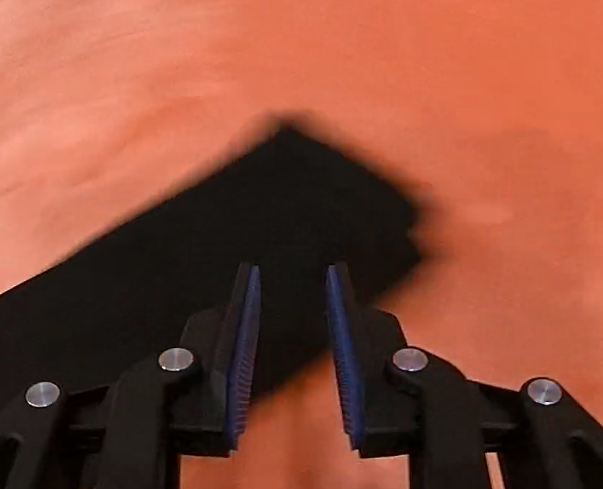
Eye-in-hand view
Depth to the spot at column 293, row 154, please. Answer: About 266 mm
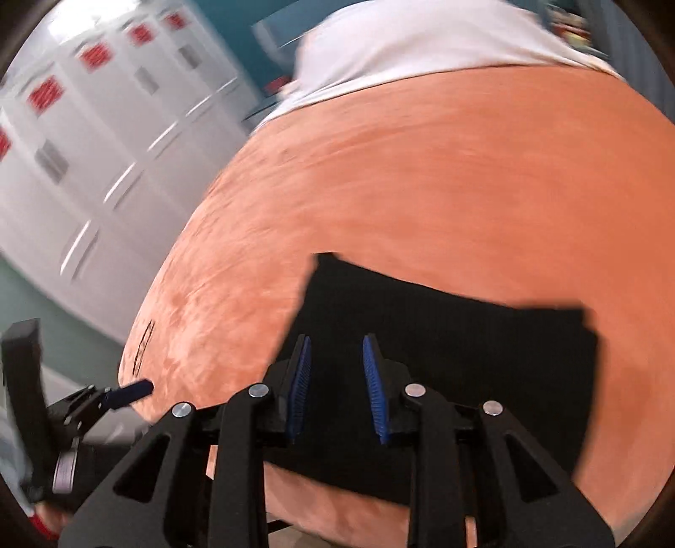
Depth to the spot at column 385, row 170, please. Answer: About 411 mm
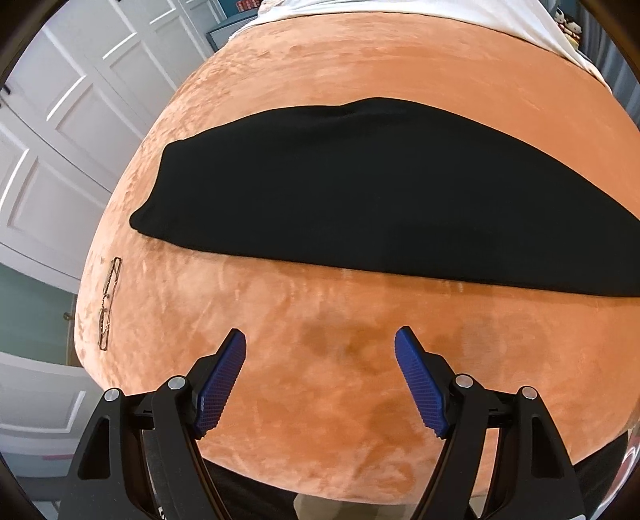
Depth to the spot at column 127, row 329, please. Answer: About 251 mm
